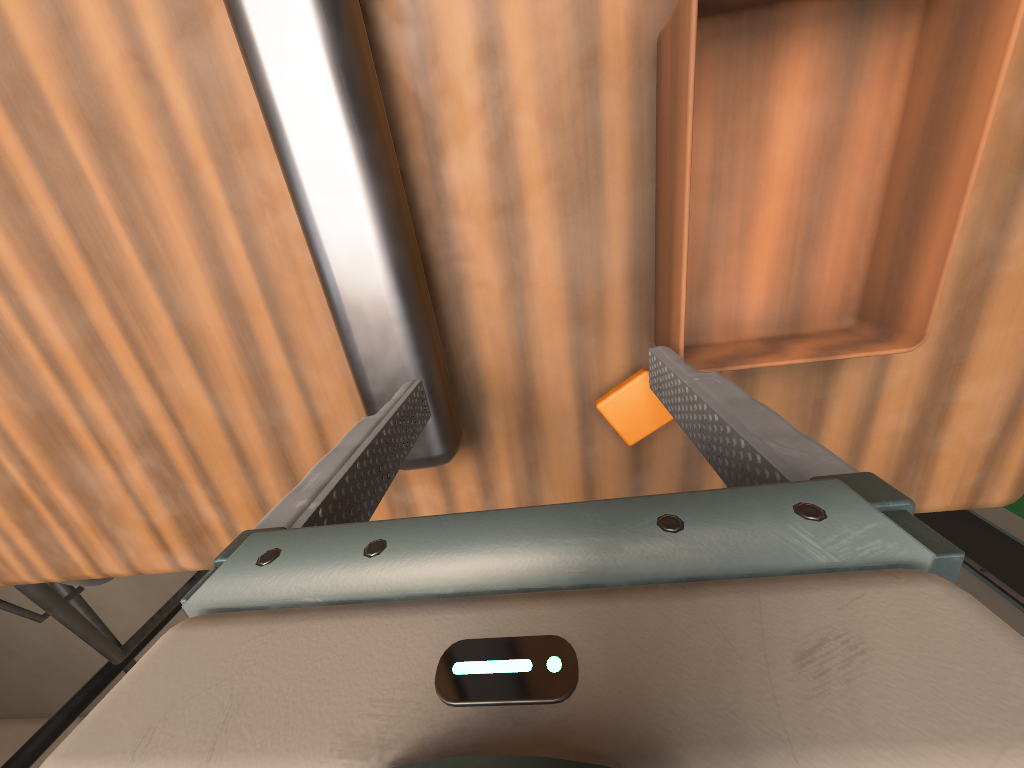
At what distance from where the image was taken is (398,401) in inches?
7.20

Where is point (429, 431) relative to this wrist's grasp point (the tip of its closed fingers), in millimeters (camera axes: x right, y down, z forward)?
(-67, 32, 30)

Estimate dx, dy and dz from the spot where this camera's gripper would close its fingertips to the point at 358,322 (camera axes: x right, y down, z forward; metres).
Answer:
(-0.103, -0.036, 0.004)

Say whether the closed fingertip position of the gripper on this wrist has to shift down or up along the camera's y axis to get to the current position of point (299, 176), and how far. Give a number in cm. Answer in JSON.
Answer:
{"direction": "up", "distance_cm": 10.7}

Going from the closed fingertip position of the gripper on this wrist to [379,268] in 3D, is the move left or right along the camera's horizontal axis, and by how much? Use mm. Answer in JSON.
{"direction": "left", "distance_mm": 87}

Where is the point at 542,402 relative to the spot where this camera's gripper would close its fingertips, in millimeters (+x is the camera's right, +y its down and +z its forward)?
(11, 14, 65)

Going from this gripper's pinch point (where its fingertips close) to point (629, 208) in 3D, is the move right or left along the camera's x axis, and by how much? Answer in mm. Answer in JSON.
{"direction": "right", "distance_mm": 60}

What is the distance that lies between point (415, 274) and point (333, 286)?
4.6 centimetres

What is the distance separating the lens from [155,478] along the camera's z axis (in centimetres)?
32.2

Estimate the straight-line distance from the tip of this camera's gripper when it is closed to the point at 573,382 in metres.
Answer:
0.067

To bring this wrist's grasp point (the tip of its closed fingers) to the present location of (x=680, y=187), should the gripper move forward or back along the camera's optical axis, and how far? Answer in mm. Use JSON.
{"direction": "back", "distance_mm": 31}

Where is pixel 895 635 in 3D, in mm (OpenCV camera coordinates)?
(47, 31, 44)

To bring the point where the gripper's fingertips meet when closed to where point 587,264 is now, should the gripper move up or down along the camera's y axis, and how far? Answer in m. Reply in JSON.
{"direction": "up", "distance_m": 0.078}

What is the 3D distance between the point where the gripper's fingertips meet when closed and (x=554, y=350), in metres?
0.058

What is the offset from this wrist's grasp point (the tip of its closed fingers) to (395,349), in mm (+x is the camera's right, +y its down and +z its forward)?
(-83, -21, 8)

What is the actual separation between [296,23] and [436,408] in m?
0.199

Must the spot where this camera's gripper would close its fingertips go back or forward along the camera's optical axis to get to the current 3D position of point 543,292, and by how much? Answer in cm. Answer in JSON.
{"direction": "forward", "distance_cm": 3.5}

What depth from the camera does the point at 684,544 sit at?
6.2 cm

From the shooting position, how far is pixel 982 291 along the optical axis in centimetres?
22.8
